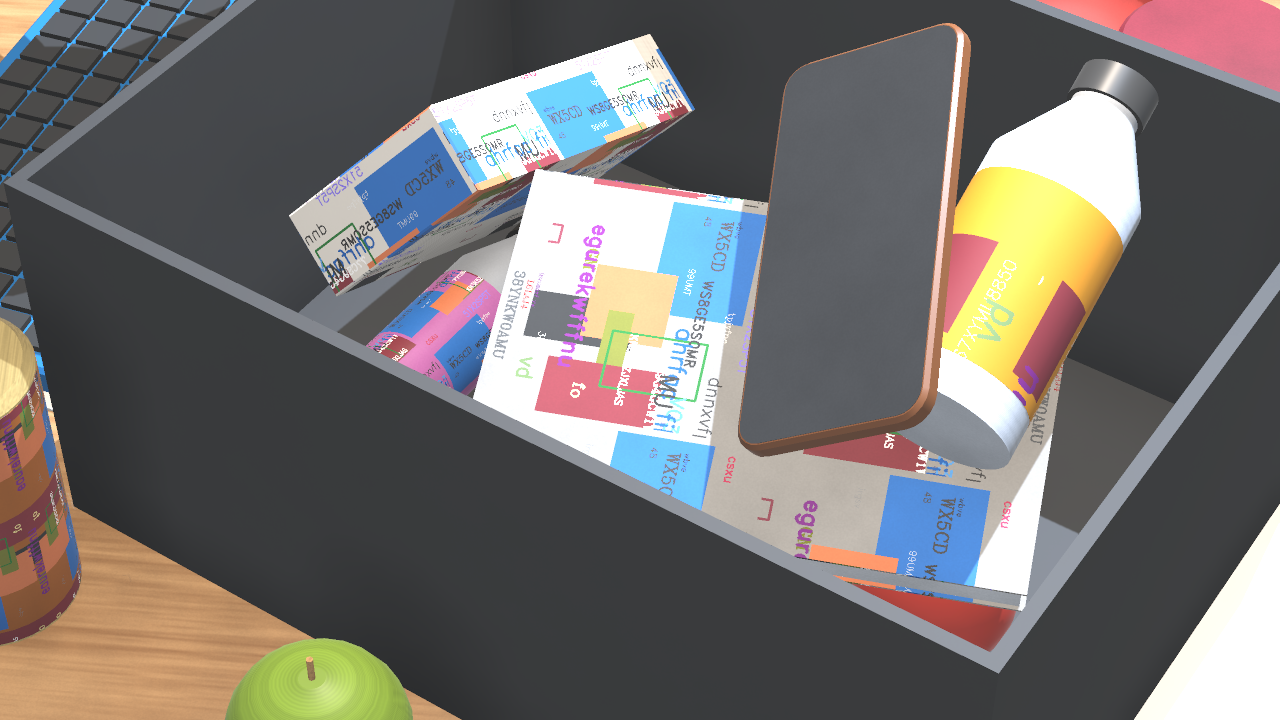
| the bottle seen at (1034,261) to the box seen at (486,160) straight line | 21.8cm |
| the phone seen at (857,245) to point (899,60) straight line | 7.6cm |
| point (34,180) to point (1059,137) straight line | 36.4cm |
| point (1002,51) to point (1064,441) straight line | 16.4cm |
